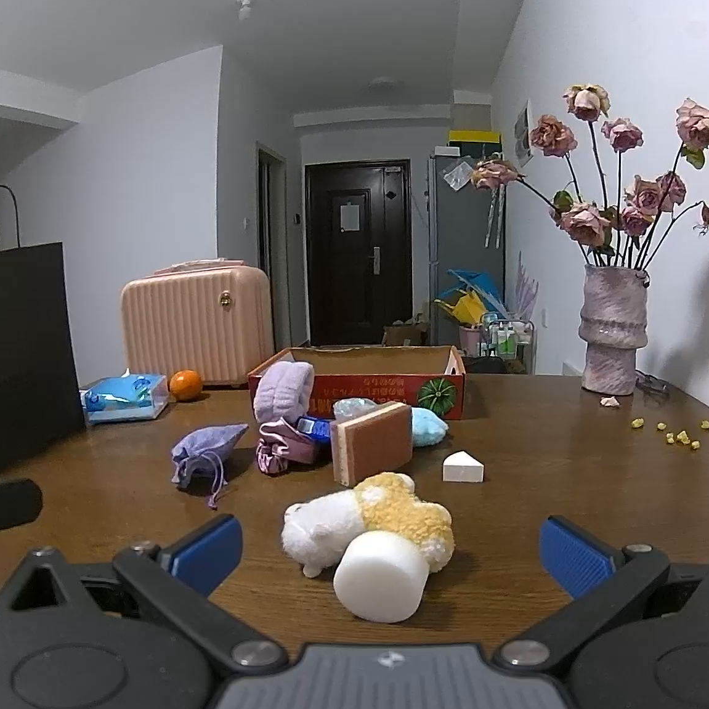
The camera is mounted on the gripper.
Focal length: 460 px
Which half, top or bottom, does the vase occupy after the frame is given a three-quarter turn anticlockwise?
bottom
Would shifting the orange at (184, 384) to the left, in the camera's view, reduce its clearance from the white foam cylinder at (379, 579)?
no
If the vase and the white foam cylinder at (379, 579) traded places in a tray, with the white foam cylinder at (379, 579) moving to where the vase is, which way in the image would the white foam cylinder at (379, 579) move, right or left?
right
Imagine walking toward the camera from a point far beyond both objects along its line of sight. Which would you reach second, the white foam cylinder at (379, 579) or the orange at (184, 384)?
the white foam cylinder
Using a heat-style depth colormap where near is light and far is dark, would the white foam cylinder at (379, 579) or the orange at (184, 384) be the darker patch? Answer the orange at (184, 384) or the white foam cylinder at (379, 579).
the orange
